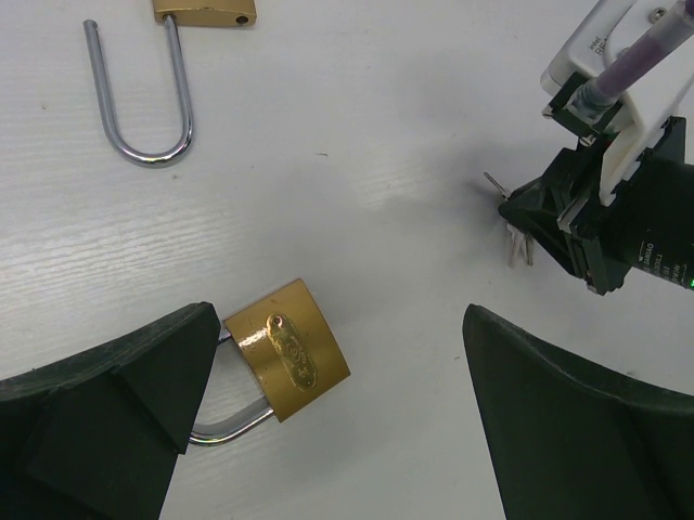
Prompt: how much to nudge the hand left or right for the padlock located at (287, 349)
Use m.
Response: left by 0.032 metres

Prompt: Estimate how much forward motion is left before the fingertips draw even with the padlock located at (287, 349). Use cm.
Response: 3.0 centimetres

